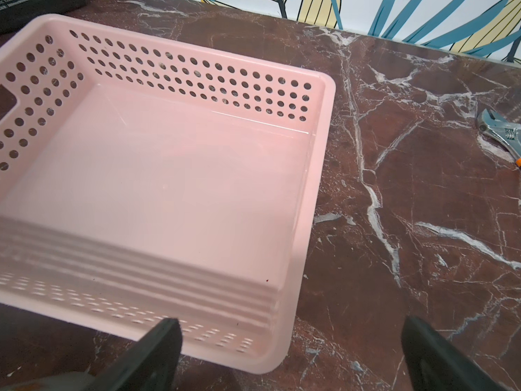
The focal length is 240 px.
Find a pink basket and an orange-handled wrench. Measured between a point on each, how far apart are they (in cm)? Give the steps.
Pink basket: at (141, 181), depth ≈ 27.6 cm
Orange-handled wrench: at (495, 127), depth ≈ 33.5 cm
Gap in the image plane ≈ 47.3 cm
Depth gap = 33.5 - 27.6 = 5.9 cm
Total distance = √(gap in the image plane² + depth gap²) = √(47.3² + 5.9²) = 47.7 cm
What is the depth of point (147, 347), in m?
0.076
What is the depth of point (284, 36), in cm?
40.9
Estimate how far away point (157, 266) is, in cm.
24.0
